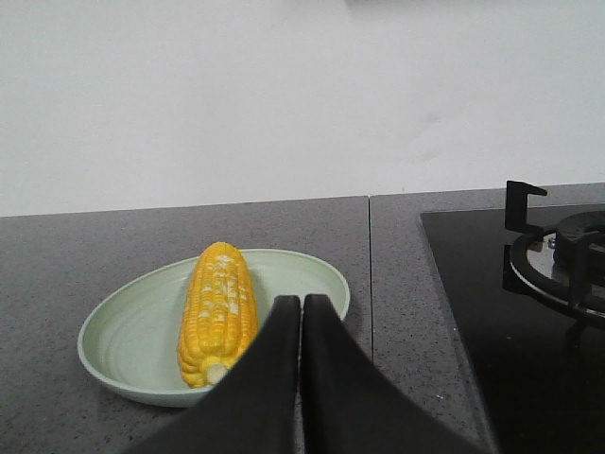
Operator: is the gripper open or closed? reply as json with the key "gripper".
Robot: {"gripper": "closed"}
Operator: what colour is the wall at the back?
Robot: white
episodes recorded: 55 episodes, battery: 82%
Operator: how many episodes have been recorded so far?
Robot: 55 episodes have been recorded so far.
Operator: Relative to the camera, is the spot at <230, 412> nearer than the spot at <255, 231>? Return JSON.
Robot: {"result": true}
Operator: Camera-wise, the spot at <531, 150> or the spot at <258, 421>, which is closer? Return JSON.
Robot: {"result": "spot at <258, 421>"}
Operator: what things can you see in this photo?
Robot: there's a corn cob on a pale green plate, a grey speckled countertop, a black stove-like surface on the right and dark gripper fingers at the bottom.
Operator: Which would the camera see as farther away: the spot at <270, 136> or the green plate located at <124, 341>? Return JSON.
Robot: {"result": "spot at <270, 136>"}
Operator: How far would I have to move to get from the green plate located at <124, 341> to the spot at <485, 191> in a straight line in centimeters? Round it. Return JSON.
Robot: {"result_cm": 48}
